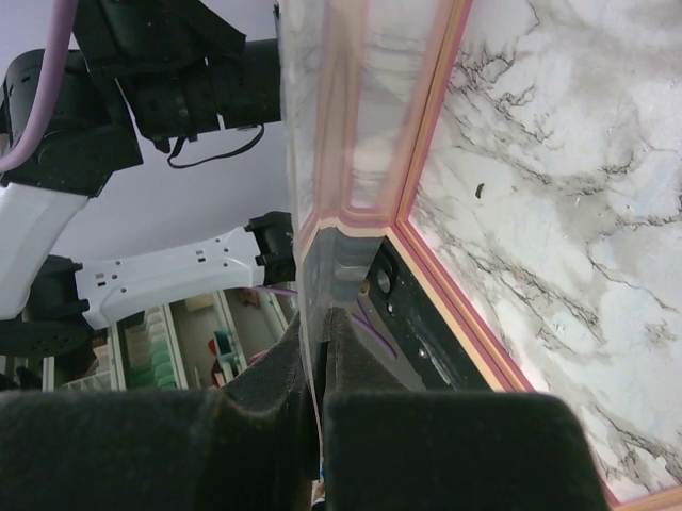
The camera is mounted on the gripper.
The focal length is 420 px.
Q1. Which is closer to where the photo was taken from, the spot at <102, 119> or the spot at <246, 363>?
A1. the spot at <102, 119>

Q2. Depth comparison between the spot at <165, 338> and the spot at <617, 245>: which is farther?
A2. the spot at <165, 338>

Q3. How far away does the spot at <42, 139> sit from the point where this was shot? No need to be exact.
A3. about 25 centimetres

Q4. Quick one: the spot at <234, 193> or the spot at <457, 249>, which is farther out from the camera?
A4. the spot at <234, 193>

Q5. Roughly how far is the spot at <617, 245> from the spot at <246, 363> in the actual scene? No need to be exact.
A5. about 232 centimetres

Q6. Calculate the distance from the spot at <165, 338> to the spot at <102, 119>. No need to be exact.
A6. about 249 centimetres

